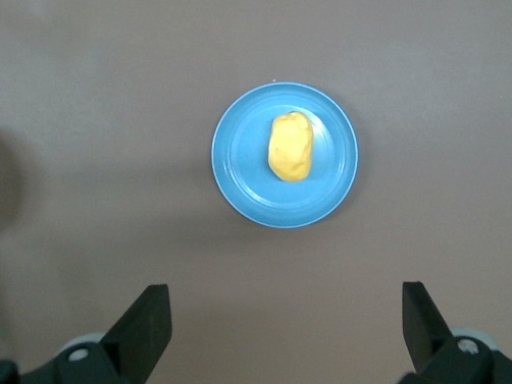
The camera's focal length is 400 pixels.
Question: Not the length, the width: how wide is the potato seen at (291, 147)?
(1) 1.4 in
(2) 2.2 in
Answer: (2) 2.2 in

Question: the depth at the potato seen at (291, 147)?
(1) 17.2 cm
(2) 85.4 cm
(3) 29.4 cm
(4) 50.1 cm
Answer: (4) 50.1 cm

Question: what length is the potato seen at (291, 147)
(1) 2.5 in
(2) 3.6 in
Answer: (2) 3.6 in

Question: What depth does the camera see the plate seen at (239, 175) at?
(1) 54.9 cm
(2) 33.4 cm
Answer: (1) 54.9 cm

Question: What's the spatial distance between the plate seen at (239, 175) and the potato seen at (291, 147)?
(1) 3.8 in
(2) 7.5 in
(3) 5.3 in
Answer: (1) 3.8 in

